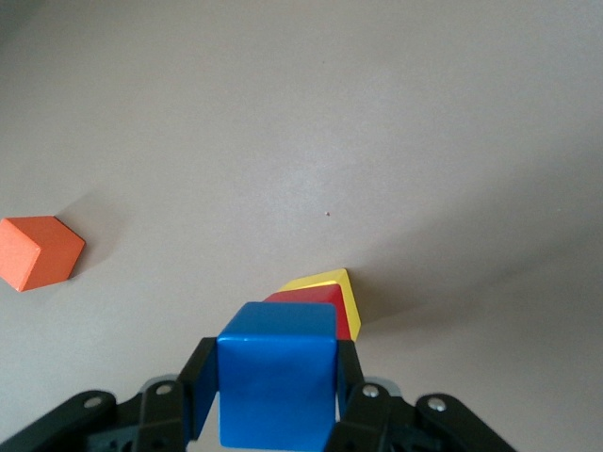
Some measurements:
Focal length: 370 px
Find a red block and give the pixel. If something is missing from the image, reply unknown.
(323, 294)
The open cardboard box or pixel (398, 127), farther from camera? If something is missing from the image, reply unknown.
unknown
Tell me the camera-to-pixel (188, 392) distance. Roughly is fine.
Approximately 119 millimetres.
